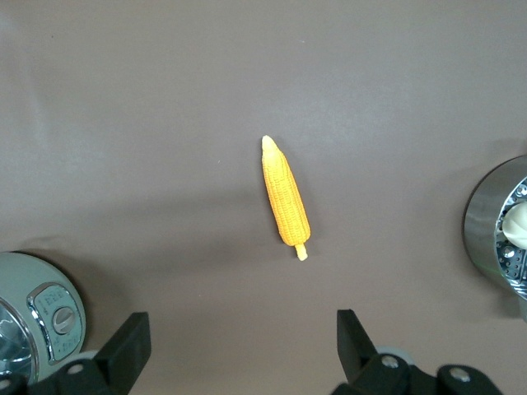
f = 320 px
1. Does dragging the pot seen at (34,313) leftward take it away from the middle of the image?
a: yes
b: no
a
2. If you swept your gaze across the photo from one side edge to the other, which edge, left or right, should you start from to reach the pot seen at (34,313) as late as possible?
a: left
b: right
b
